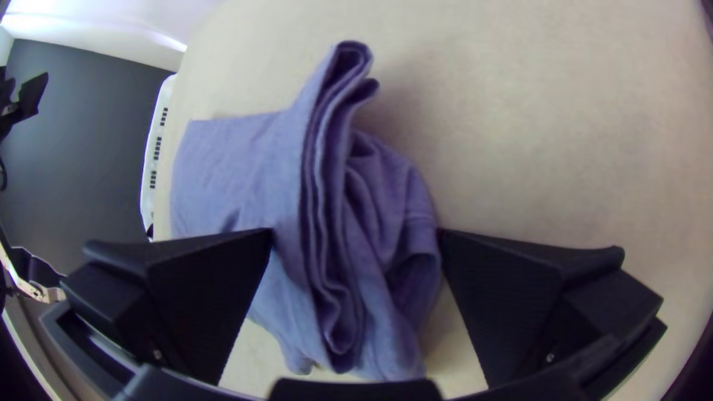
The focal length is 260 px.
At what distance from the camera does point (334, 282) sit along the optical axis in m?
0.087

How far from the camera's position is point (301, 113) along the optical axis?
97mm

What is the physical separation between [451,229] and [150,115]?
1.682 meters

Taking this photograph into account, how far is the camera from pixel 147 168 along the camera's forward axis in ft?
2.647

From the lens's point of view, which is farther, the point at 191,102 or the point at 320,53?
the point at 191,102

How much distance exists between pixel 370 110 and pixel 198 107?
32.7 centimetres

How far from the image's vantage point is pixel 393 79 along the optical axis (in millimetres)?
134

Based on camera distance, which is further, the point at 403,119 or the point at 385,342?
the point at 403,119

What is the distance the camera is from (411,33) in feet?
0.424

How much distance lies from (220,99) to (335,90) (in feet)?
0.827

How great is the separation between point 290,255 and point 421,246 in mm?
51

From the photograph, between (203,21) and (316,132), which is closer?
(316,132)

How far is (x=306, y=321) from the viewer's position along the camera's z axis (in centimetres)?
8.9

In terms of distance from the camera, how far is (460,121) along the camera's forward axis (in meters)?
0.111

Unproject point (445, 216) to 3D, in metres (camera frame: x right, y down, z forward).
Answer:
(0.041, 0.021, 0.112)

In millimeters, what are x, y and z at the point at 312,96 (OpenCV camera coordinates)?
(-17, -28, 94)

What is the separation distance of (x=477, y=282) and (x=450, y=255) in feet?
0.064

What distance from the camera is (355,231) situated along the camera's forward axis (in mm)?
90

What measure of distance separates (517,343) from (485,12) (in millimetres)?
144

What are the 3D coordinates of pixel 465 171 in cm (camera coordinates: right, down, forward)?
(4.9, 0.0, 10.8)

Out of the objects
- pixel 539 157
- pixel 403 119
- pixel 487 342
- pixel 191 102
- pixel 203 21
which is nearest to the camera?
pixel 487 342

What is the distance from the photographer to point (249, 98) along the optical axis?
0.228m

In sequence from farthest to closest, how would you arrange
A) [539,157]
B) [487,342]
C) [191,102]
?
[191,102] > [539,157] > [487,342]
